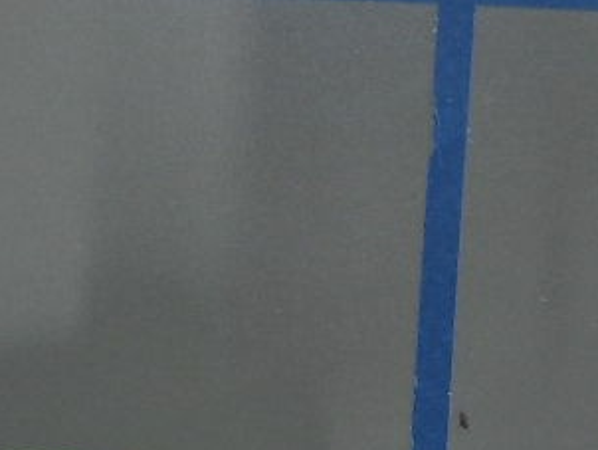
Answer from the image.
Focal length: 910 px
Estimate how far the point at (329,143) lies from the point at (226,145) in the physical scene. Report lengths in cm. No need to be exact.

Just about 3 cm.

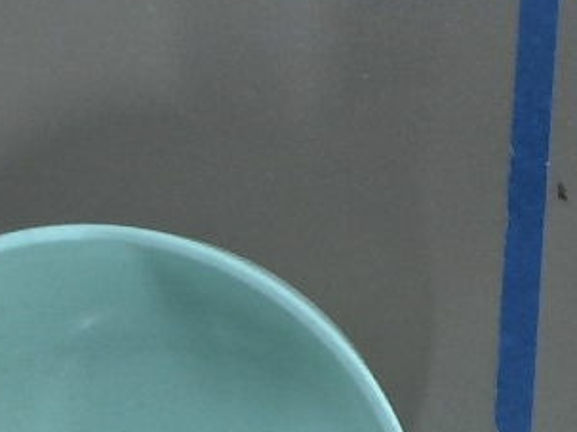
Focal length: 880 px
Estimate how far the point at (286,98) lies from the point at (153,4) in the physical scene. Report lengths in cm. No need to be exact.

Just about 4 cm.

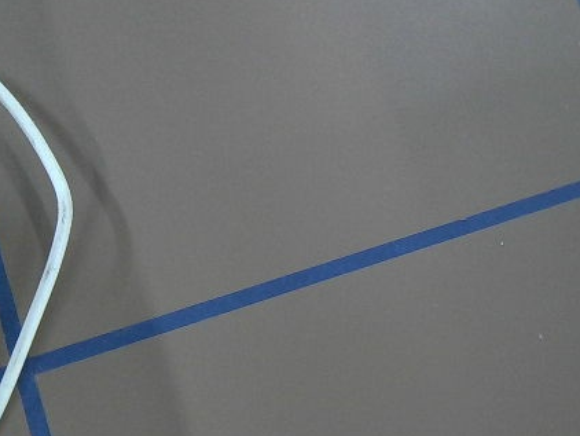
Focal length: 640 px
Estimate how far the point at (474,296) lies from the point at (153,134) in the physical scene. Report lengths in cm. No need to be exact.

Just about 22 cm.

